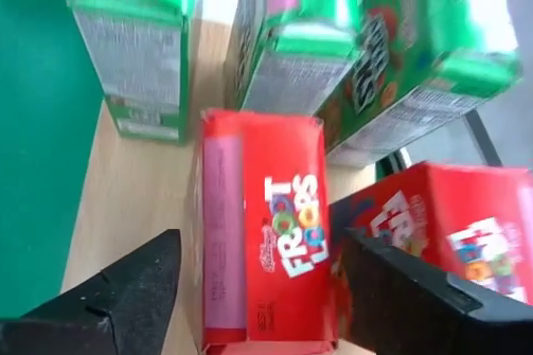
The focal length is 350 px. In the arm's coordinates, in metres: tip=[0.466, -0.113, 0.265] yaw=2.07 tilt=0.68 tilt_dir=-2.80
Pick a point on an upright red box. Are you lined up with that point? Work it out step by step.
Upright red box: at (265, 244)
Going straight down, the gripper lands at: (269, 247)
Error right in the picture ≈ -0.004 m
Error up in the picture ≈ -0.001 m
Picture right, in the arm's axes = (cos(yaw), sin(yaw)) = (cos(2.07), sin(2.07)) = (-0.479, 0.878)
Picture up, in the arm's axes = (-sin(yaw), cos(yaw)) = (-0.878, -0.479)
Move = error right × picture right + error up × picture up = -0.004 × (-0.479, 0.878) + (-0.001) × (-0.878, -0.479) = (0.003, -0.003) m
New position = tip + move = (0.466, -0.113) + (0.003, -0.003) = (0.469, -0.116) m
Distance to move = √(0.003² + (-0.003)²) = 0.004 m
Lined up (within 0.02 m)? 0.004 < 0.02, so yes
